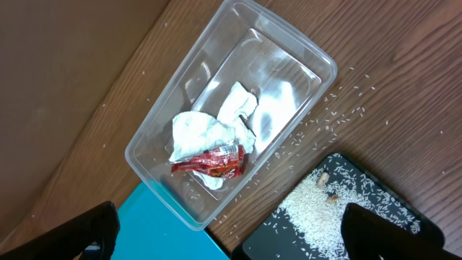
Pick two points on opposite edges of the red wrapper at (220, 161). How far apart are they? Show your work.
Actual span ~ 10.7 cm
Edges: (183, 161), (242, 161)
Span in pixels = 242 - 183 = 59 px
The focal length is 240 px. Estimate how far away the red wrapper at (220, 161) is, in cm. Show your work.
Distance from the camera = focal length * actual span / span in pixels = 240 * 10.7 / 59 = 43.5 cm
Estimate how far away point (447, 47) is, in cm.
32.4
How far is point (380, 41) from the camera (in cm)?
35.0
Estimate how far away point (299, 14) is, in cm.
38.6
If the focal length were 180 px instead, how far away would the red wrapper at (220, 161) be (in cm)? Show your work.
Distance from the camera = focal length * actual span / span in pixels = 180 * 10.7 / 59 = 32.6 cm
